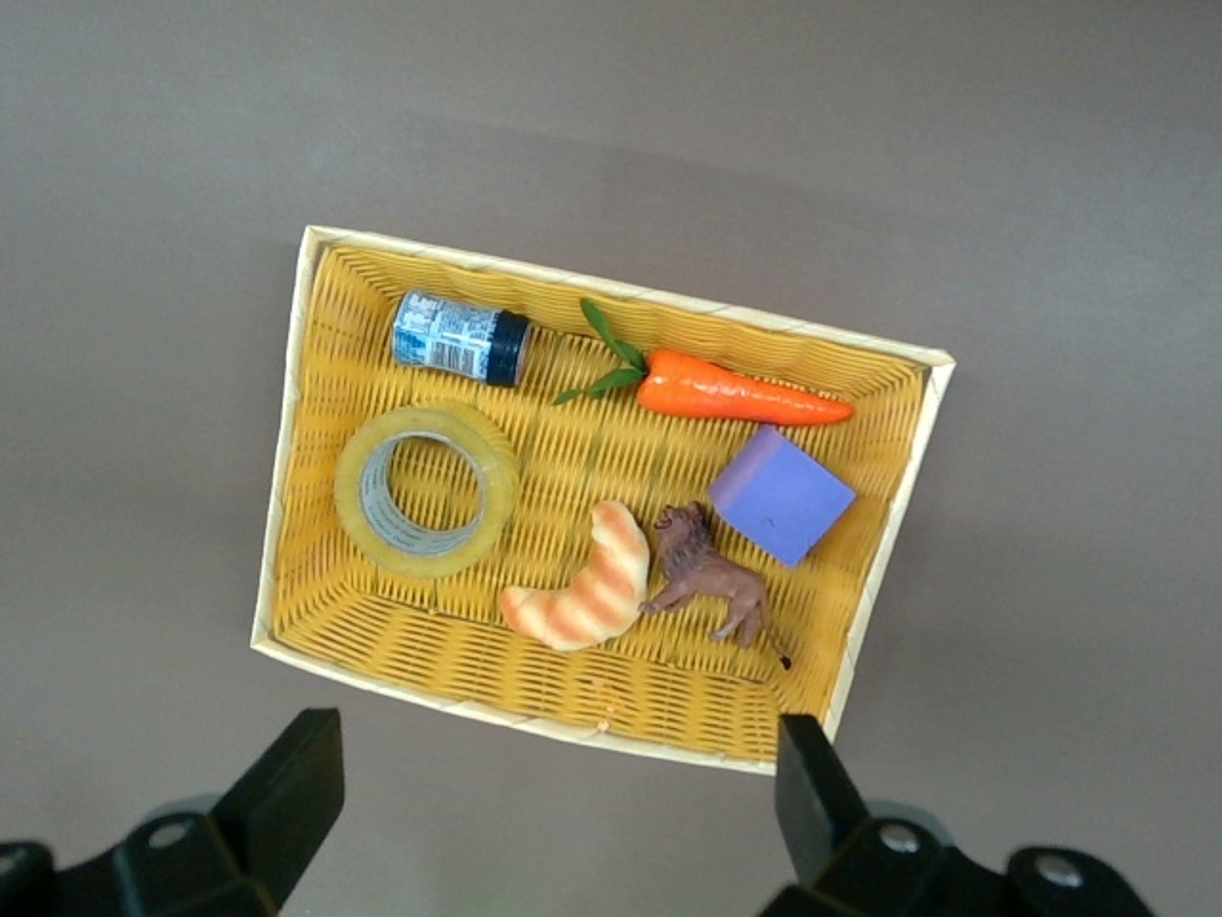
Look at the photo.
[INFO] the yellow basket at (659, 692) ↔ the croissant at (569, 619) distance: 8.4 centimeters.
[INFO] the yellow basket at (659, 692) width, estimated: 38.0 centimeters.
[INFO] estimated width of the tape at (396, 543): 11.3 centimeters.
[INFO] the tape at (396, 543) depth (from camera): 48.0 centimeters.
